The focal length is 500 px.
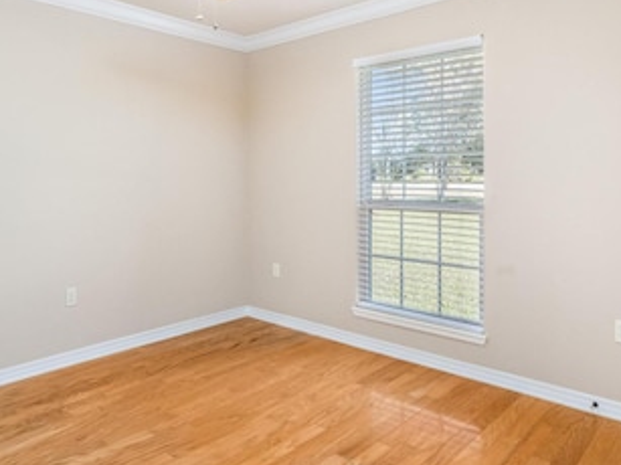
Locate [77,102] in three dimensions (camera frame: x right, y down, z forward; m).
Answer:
(-1.65, -0.92, 3.24)

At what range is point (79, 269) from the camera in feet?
11.1

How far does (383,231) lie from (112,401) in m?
2.19

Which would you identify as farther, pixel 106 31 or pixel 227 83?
pixel 227 83

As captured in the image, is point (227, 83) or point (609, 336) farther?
point (227, 83)

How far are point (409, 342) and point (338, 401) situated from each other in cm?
89

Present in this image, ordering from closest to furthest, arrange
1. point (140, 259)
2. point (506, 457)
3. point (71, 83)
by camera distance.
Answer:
point (506, 457) < point (71, 83) < point (140, 259)

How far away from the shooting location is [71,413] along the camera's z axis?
271 centimetres

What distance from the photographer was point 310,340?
4.10 metres

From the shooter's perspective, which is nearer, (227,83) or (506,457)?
(506,457)

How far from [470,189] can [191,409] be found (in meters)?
2.19

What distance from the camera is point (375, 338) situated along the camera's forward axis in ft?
12.9

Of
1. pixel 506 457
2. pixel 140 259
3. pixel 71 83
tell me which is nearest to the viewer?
pixel 506 457

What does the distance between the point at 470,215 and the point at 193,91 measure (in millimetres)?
2344

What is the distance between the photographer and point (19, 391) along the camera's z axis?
2944 mm

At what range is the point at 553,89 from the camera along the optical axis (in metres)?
3.00

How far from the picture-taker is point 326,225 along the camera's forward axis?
4.12 metres

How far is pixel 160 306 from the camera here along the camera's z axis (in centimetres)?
394

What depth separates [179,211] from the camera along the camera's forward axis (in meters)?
4.01

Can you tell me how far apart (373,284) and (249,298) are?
1.28m

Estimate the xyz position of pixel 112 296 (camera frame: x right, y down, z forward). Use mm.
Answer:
(-1487, 456, 3591)

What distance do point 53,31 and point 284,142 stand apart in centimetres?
202

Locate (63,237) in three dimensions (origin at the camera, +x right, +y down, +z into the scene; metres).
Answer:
(-1.72, 0.03, 3.26)
